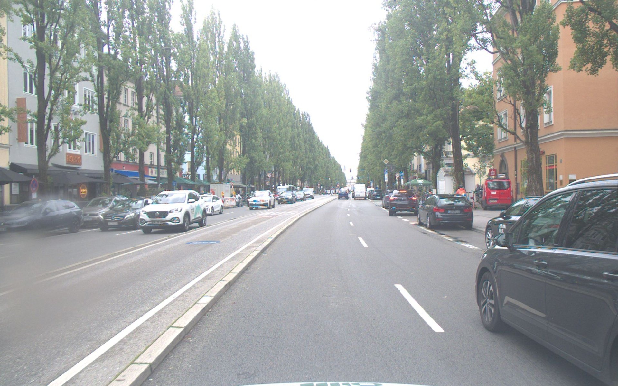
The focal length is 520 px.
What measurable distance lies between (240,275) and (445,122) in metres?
32.6

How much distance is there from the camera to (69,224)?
75.8 feet

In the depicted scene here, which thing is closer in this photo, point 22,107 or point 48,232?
point 48,232

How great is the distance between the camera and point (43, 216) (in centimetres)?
2136

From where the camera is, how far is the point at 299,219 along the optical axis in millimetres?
26801

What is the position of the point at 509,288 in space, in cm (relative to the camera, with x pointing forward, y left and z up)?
(536, -202, -97)

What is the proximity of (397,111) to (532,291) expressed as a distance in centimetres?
3887

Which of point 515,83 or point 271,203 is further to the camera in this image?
point 271,203

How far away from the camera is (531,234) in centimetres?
508

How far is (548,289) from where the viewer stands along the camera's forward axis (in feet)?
14.8

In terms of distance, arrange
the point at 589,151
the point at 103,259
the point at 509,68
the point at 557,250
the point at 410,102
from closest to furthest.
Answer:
1. the point at 557,250
2. the point at 103,259
3. the point at 509,68
4. the point at 589,151
5. the point at 410,102

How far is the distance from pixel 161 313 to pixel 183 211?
1573 cm

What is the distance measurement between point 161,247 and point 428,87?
2874 cm

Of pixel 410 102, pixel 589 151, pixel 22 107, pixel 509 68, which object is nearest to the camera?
pixel 509 68

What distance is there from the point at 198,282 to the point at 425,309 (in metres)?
3.60

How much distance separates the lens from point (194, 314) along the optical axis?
617 centimetres

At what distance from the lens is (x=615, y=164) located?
113 feet

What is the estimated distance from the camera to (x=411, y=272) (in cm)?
993

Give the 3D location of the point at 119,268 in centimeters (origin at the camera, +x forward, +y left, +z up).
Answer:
(1032, 387, -148)

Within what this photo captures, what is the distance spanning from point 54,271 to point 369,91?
71.3m

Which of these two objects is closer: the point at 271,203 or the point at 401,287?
the point at 401,287

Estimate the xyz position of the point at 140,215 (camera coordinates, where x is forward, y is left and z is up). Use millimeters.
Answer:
(24470, 8189, -1127)

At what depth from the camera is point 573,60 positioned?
17.0 meters
